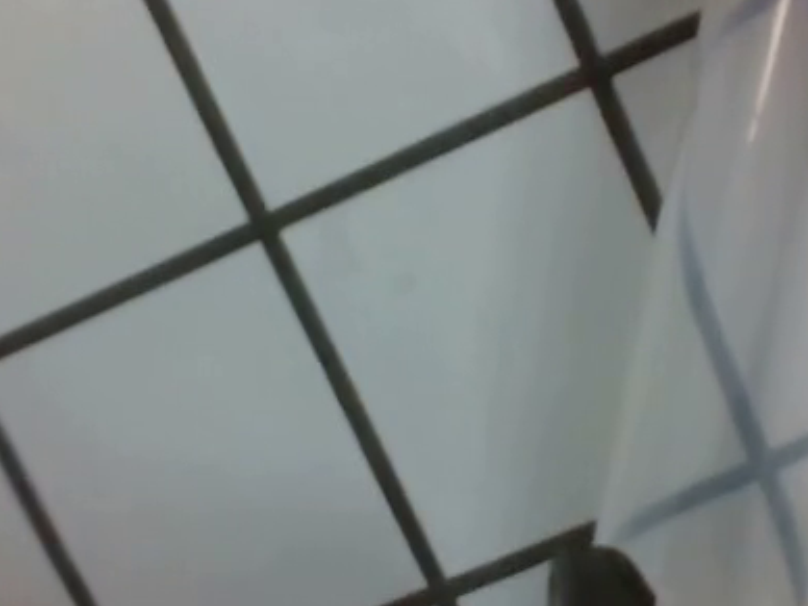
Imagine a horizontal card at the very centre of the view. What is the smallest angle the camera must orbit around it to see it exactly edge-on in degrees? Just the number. 79
